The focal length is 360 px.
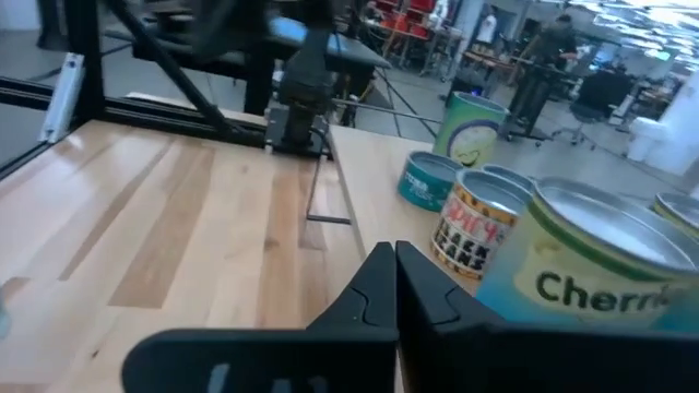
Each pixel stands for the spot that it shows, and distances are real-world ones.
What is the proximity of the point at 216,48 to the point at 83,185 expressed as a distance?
12.70 inches

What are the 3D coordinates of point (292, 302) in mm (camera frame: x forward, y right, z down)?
(385, -69, 112)

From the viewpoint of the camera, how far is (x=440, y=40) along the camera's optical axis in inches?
181.34

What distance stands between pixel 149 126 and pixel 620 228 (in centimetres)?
71.5

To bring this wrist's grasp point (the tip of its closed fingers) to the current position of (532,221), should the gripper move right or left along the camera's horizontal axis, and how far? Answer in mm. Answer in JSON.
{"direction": "right", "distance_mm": 65}

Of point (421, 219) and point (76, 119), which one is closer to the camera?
point (421, 219)

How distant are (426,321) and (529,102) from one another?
538.1cm

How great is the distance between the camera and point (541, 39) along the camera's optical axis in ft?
14.620

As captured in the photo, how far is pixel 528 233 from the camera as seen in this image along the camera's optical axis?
153mm

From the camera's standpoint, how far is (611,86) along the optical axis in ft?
14.805

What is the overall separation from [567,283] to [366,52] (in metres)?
1.254

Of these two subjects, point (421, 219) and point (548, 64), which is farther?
point (548, 64)

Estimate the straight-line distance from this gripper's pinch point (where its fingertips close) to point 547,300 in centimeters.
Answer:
8.1

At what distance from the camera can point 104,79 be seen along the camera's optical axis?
0.612 meters

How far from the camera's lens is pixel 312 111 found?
678mm

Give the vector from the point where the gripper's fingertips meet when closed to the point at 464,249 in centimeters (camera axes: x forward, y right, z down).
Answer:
(14.1, 6.6, 1.6)

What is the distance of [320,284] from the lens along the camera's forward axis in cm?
42.0

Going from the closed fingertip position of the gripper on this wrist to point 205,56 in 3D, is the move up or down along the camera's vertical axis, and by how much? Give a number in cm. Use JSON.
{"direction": "up", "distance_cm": 13.4}

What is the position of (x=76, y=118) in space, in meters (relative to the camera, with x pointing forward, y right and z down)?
(0.600, -0.476, -0.139)

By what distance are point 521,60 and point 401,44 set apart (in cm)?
156.8

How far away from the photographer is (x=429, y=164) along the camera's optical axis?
345 mm

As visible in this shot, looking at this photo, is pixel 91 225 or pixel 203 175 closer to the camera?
pixel 91 225

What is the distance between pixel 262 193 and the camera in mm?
558

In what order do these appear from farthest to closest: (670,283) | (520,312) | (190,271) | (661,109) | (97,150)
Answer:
(661,109) > (97,150) > (190,271) > (520,312) > (670,283)

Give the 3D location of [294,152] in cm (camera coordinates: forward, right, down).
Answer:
(70.1, -12.1, -9.3)

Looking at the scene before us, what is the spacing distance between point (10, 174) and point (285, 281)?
381 millimetres

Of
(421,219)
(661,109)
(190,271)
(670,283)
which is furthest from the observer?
(661,109)
